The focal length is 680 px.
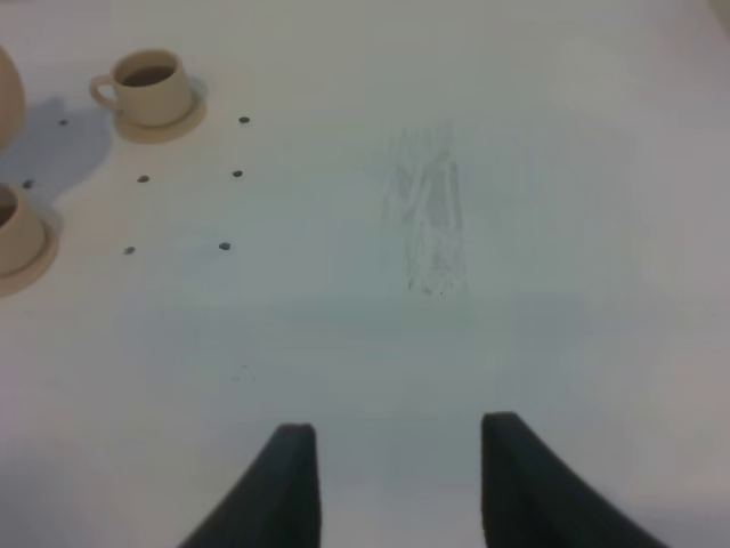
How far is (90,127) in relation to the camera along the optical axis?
0.529 m

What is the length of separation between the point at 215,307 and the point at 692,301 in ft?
0.890

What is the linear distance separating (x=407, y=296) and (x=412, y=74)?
214mm

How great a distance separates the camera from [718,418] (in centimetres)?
33.7

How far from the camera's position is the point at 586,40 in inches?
21.27

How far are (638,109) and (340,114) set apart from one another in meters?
0.211

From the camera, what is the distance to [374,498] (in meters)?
0.329

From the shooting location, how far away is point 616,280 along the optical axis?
1.297 ft

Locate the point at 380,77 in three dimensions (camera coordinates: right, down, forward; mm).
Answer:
(14, -157, 536)

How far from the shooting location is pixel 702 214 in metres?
0.421

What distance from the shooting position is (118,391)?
1.248ft

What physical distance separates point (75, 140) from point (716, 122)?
0.458 m

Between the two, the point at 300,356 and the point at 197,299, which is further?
the point at 197,299

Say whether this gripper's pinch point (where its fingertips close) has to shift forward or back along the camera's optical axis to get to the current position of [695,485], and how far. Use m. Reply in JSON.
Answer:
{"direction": "back", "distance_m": 0.018}

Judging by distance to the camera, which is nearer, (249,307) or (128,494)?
(128,494)

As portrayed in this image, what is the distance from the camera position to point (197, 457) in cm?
35.1

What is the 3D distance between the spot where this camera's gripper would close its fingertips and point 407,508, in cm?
21.9

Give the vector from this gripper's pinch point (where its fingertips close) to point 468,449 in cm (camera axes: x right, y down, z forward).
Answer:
(4.7, 5.3, 22.0)

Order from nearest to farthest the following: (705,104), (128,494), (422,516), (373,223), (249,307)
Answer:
1. (128,494)
2. (422,516)
3. (249,307)
4. (373,223)
5. (705,104)

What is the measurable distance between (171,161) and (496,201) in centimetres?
23.2

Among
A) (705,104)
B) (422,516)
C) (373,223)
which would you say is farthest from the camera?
(705,104)

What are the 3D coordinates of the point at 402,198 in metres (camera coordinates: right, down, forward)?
(0.026, -0.053, 0.453)

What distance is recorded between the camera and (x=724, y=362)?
0.357m

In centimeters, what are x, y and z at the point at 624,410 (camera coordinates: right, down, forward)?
(13.1, 6.6, 34.6)

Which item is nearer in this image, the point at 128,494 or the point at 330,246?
the point at 128,494

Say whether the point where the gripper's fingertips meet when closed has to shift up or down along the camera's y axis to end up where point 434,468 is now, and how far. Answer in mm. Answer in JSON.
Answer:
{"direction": "down", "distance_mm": 62}

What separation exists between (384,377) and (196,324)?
117 millimetres
